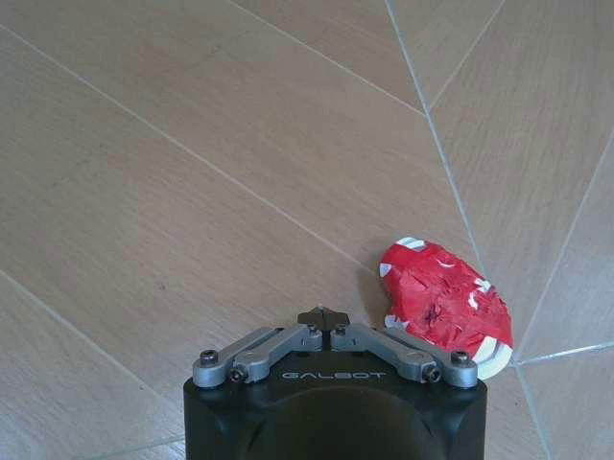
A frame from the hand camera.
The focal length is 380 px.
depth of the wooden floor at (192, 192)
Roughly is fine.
27 cm
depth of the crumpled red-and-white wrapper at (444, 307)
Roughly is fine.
22 cm
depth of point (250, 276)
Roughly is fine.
25 cm
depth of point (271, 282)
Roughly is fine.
25 cm
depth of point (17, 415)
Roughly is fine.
22 cm
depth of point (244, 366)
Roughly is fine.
12 cm
